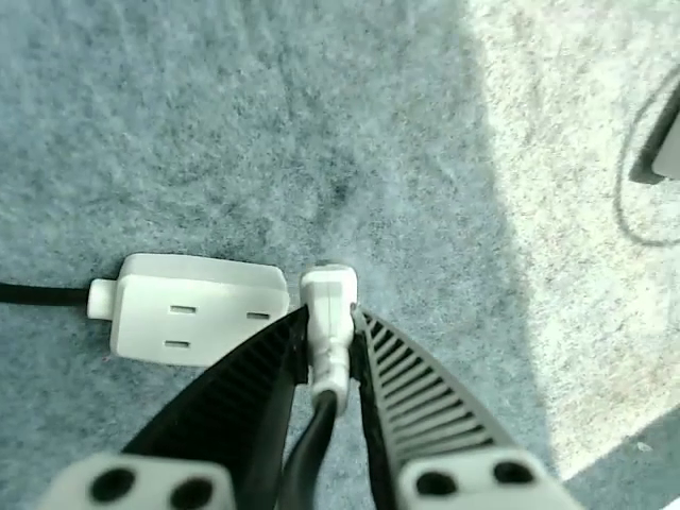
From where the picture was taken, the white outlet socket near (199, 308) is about 14.7 centimetres away.
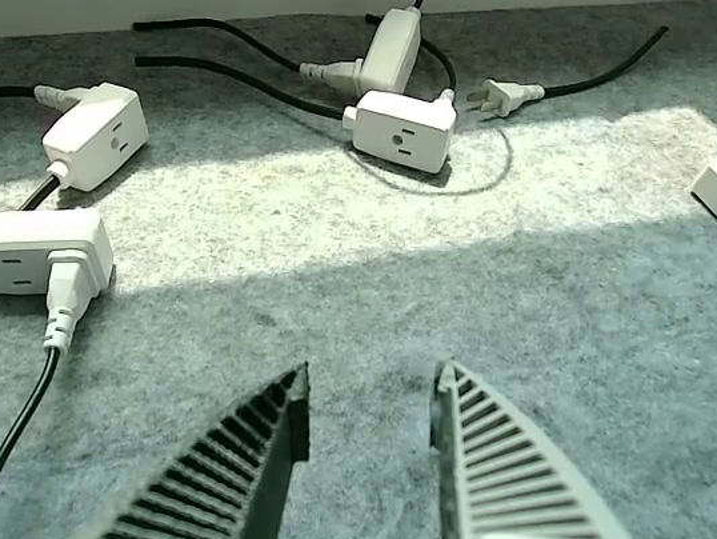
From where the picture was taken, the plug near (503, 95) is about 36.4 centimetres away.
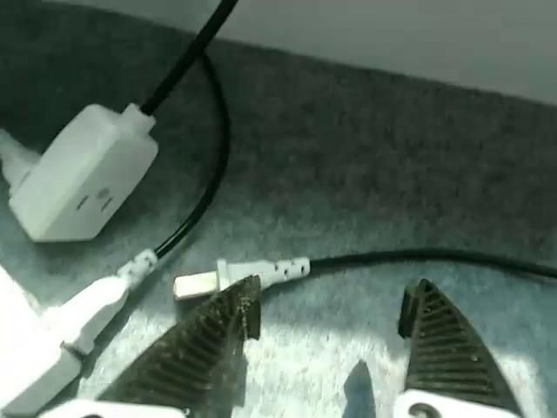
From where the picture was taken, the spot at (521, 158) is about 21.9 centimetres away.
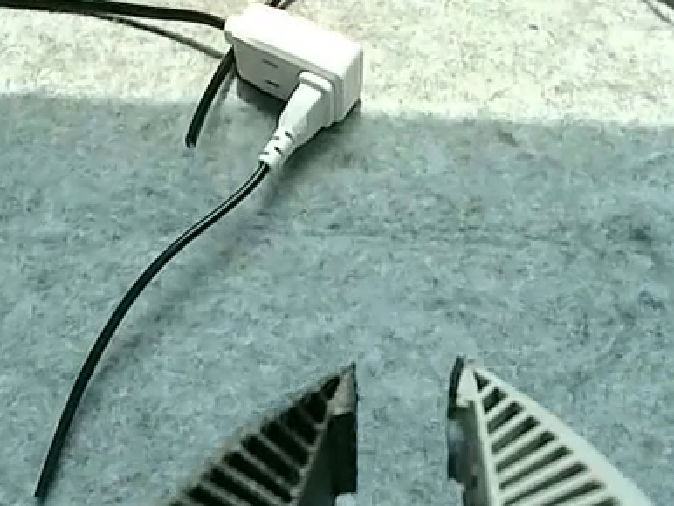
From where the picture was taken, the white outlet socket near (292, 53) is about 28.7 centimetres away.
